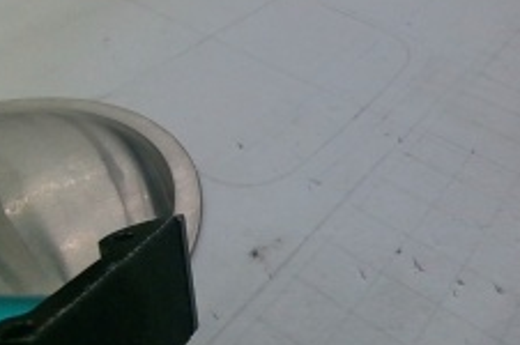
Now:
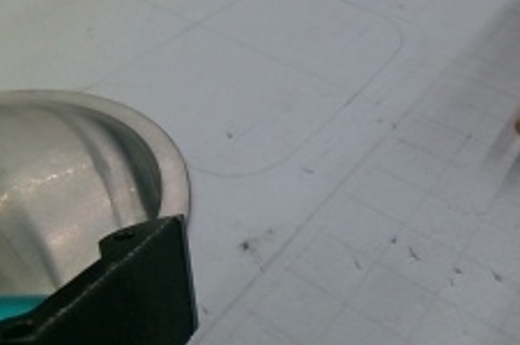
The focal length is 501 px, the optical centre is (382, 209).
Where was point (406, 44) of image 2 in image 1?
[412, 61]
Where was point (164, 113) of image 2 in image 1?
[177, 123]
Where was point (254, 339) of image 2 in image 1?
[262, 344]
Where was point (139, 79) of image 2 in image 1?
[153, 89]
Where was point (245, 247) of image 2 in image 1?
[254, 254]
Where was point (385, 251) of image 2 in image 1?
[390, 262]
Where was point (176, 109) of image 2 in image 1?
[188, 119]
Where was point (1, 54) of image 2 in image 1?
[20, 62]
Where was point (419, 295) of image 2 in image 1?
[423, 305]
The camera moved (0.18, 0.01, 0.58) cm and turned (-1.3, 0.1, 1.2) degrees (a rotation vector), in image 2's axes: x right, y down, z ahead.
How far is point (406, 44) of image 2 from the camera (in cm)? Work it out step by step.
Match in image 1: (412, 61)
Lens distortion: small
With the camera's turn undone = (412, 61) rotated by (1.3, -0.1, -1.2) degrees = (408, 48)
Disparity in y = 48 − 44 = 4 px, too small to triangulate
Depth by eye ≈ 27.1 cm
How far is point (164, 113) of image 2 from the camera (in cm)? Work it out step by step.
Match in image 1: (177, 123)
Lens distortion: small
With the camera's turn undone = (177, 123) rotated by (1.3, -0.1, -1.2) degrees = (173, 116)
Disparity in x = 173 − 164 = 9 px, too small to triangulate
Depth by eye ≈ 21.8 cm
